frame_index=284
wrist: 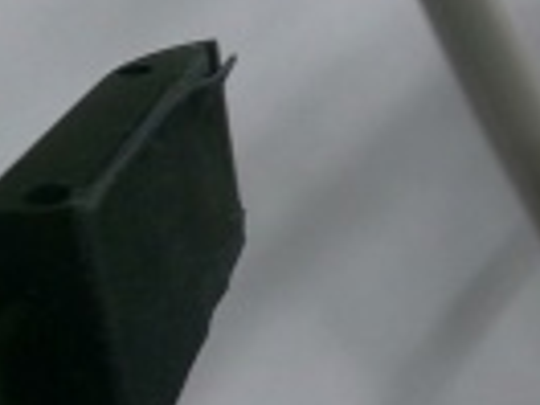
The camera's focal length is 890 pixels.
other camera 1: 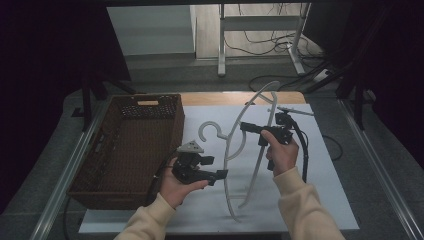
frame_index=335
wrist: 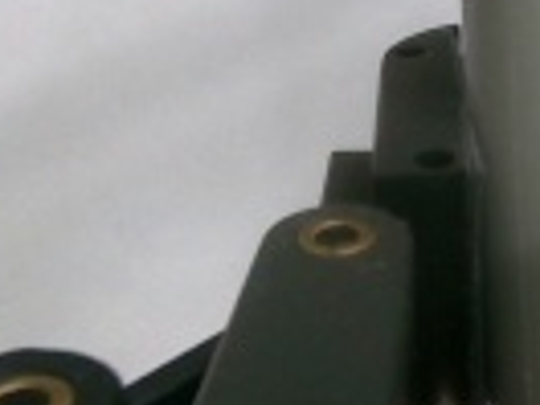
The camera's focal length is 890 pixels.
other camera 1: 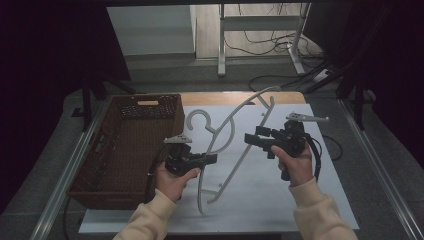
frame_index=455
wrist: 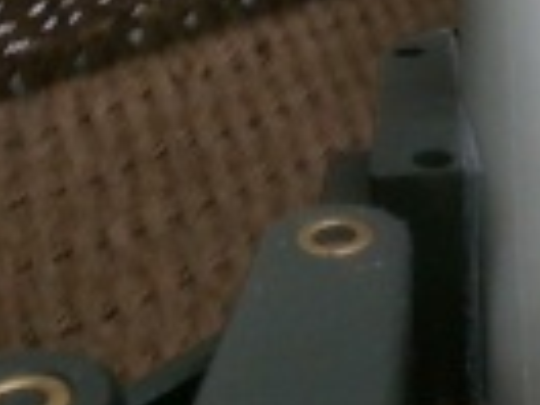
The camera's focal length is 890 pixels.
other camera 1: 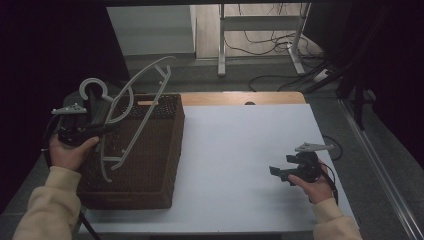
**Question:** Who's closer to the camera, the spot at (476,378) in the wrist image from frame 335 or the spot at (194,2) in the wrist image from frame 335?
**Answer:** The spot at (476,378) in the wrist image from frame 335

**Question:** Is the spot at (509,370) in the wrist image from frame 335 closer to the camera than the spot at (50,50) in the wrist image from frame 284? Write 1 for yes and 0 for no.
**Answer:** 1

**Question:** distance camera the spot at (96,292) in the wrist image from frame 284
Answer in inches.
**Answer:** 3.2 inches

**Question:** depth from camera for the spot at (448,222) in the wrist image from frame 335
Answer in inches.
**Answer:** 3.4 inches

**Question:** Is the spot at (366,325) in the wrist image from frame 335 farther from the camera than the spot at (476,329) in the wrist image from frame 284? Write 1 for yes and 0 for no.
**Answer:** 0

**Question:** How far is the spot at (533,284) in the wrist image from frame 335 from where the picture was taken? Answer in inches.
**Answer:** 3.4 inches

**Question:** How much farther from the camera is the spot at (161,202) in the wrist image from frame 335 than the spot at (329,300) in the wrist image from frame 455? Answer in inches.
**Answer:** 7.6 inches

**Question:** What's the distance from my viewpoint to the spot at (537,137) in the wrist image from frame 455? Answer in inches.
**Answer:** 3.4 inches

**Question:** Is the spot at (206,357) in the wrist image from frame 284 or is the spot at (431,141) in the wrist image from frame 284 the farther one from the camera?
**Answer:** The spot at (431,141) in the wrist image from frame 284

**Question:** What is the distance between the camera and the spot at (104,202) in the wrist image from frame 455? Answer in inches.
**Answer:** 12.5 inches

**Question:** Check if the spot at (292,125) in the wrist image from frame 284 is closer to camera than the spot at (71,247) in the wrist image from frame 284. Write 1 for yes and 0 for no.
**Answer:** 0

